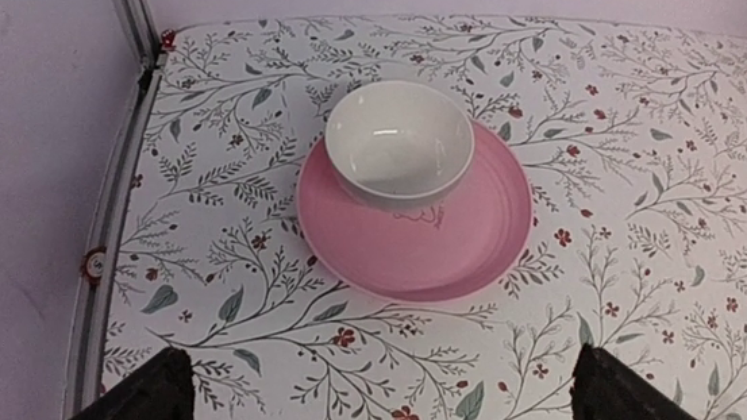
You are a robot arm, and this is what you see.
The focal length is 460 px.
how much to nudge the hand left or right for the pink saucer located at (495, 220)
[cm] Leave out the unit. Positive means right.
+9.6
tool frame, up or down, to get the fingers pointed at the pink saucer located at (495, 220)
down
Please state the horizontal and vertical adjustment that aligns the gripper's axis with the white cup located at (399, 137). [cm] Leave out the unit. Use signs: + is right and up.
[+1.4, -7.8]
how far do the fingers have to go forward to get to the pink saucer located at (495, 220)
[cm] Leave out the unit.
25.9
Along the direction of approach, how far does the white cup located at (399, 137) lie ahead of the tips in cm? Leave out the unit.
30.4
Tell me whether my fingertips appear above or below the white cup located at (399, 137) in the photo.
below
